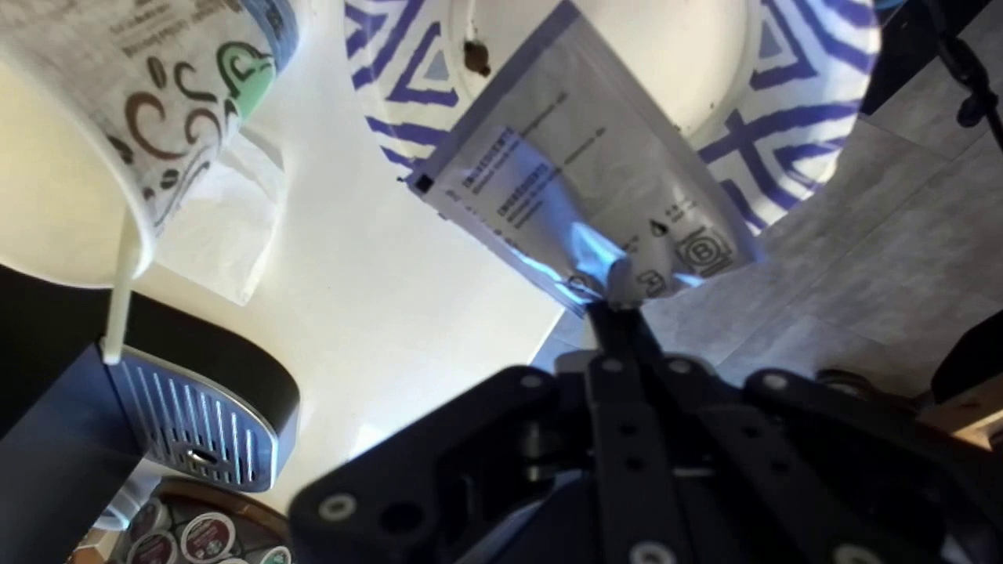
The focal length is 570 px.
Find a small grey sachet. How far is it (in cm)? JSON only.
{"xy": [580, 171], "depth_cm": 14.3}
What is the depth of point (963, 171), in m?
1.066
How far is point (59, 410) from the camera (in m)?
0.348
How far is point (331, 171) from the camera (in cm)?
26.2
